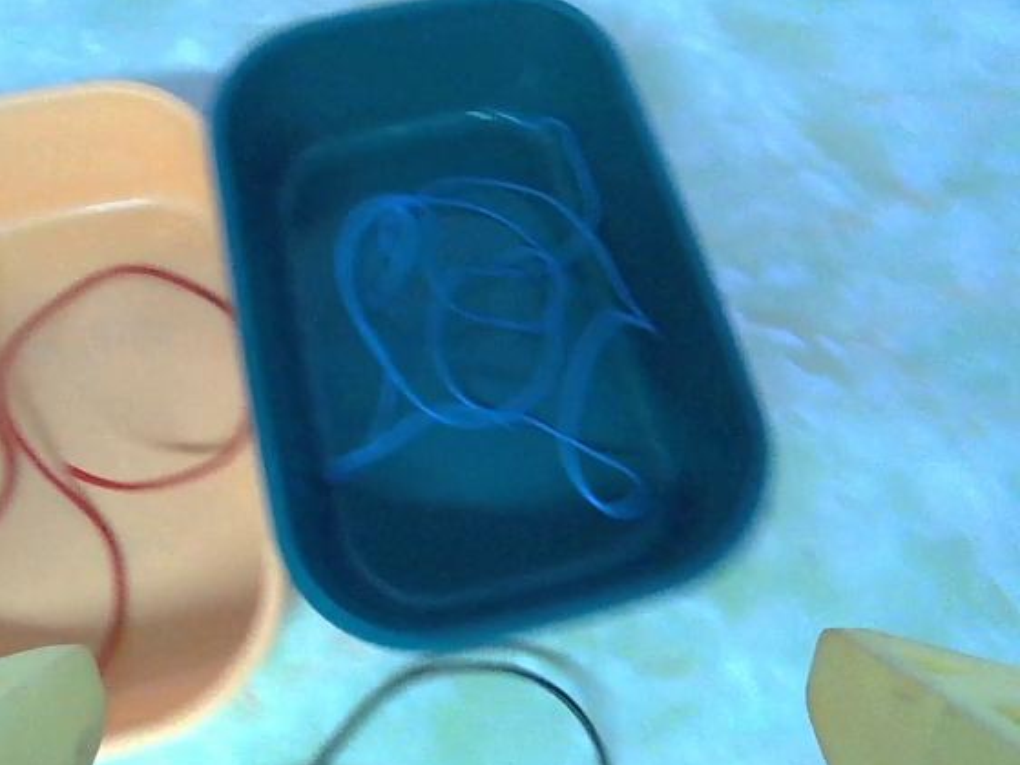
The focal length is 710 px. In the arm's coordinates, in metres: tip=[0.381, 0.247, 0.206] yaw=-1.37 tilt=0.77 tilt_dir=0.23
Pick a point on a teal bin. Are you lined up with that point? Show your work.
Teal bin: pixel (683, 506)
Spot straight below the gripper: (468, 657)
Offset right in the picture ≈ 0.083 m
Offset up in the picture ≈ 0.051 m
Picture right, in the arm's axes = (cos(yaw), sin(yaw)) = (cos(-1.37), sin(-1.37)) = (0.199, -0.980)
Picture up, in the arm's axes = (-sin(yaw), cos(yaw)) = (0.980, 0.199)
Move = offset right × picture right + offset up × picture up = 0.083 × (0.199, -0.980) + 0.051 × (0.980, 0.199) = (0.066, -0.071) m
Target = tip + move = (0.381, 0.247) + (0.066, -0.071) = (0.447, 0.176) m
Distance to move = √(0.066² + (-0.071)²) = 0.097 m
Lined up (within 0.02 m)? 0.097 ≥ 0.02, so no
